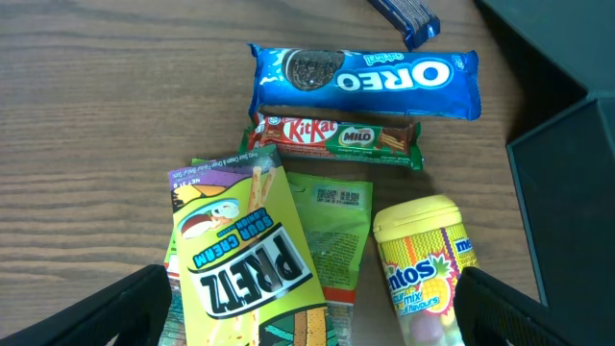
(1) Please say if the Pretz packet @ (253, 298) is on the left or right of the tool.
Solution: left
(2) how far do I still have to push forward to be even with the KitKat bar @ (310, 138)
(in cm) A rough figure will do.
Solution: 15 cm
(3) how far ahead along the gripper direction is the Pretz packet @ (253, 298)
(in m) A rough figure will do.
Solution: 0.06 m
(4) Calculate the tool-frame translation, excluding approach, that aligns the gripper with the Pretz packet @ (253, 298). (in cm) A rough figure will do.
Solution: left 3 cm and down 7 cm
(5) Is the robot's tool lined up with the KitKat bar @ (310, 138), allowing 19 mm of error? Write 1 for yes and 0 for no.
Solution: 1
